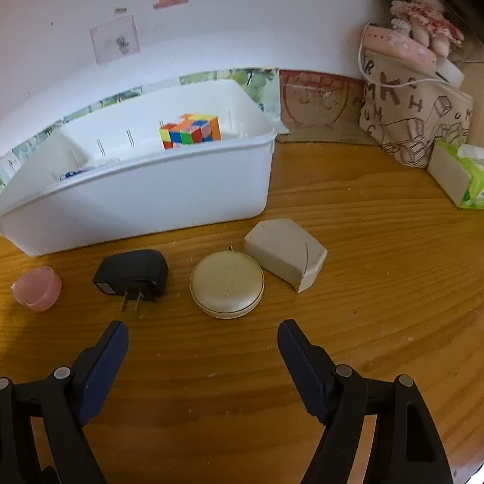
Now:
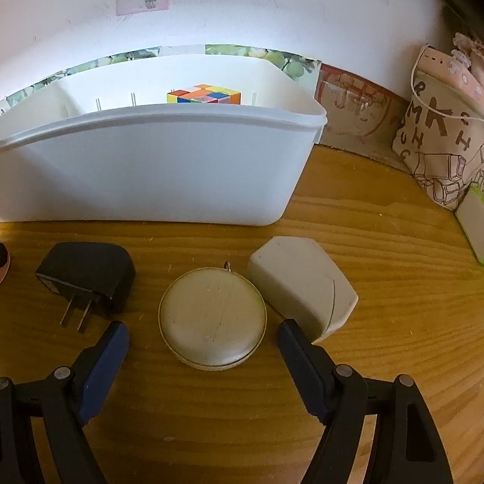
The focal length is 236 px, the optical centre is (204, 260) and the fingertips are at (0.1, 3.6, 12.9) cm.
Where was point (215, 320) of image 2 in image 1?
[228, 284]
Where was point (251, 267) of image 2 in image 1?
[246, 245]
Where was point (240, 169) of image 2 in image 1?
[224, 182]
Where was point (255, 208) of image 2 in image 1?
[243, 207]
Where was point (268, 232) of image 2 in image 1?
[257, 220]
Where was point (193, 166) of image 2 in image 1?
[192, 187]
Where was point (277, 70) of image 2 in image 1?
[241, 90]
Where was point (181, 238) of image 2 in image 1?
[195, 238]
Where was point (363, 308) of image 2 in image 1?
[339, 261]
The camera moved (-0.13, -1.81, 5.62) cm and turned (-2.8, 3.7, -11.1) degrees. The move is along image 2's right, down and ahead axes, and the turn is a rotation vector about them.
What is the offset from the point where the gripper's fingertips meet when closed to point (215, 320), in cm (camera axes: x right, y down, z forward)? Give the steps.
In image 1: (228, 284)
Lens distortion: small
Without the rotation = (228, 284) rotated by (2.8, -3.7, 11.1) degrees = (209, 275)
Disparity in y = 275 - 320 = -45 px
Pixels from centre = 275 - 260 = 15 px
Depth = (focal length * move down - pixels from centre * move ahead) / disparity = (236 * (-1.81) - 15 * 5.62) / (-45) = (-427.16 - 84.3) / (-45) = -511.46 / (-45) = 11.4 cm
Right of the camera = (x - centre x) * depth / focal length = (215 - 204) * 11.4 / 236 = 0.5 cm
Down from the camera = (y - centre y) * depth / focal length = (320 - 260) * 11.4 / 236 = 2.9 cm
Offset = (right, down, depth) - fingertips = (0.5, 2.9, 11.4) - (0.1, 3.6, 12.9) = (0.4, -0.7, -1.5) cm
If I closed now, would that point be between the fingertips? maybe
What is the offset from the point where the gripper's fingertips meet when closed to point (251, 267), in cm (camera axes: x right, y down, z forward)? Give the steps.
In image 1: (246, 245)
Lens distortion: small
Without the rotation = (246, 245) rotated by (2.8, -3.7, 11.1) degrees = (234, 241)
Disparity in y = 241 - 267 = -26 px
Pixels from centre = 241 - 260 = -19 px
Depth = (focal length * move down - pixels from centre * move ahead) / disparity = (236 * (-1.81) - (-19) * 5.62) / (-26) = (-427.16 - (-106.78)) / (-26) = -320.38 / (-26) = 12.3 cm
Right of the camera = (x - centre x) * depth / focal length = (251 - 204) * 12.3 / 236 = 2.4 cm
Down from the camera = (y - centre y) * depth / focal length = (267 - 260) * 12.3 / 236 = 0.4 cm
Offset = (right, down, depth) - fingertips = (2.4, 0.4, 12.3) - (0.1, 3.6, 12.9) = (2.3, -3.2, -0.6) cm
If I closed now, would that point be between the fingertips? no
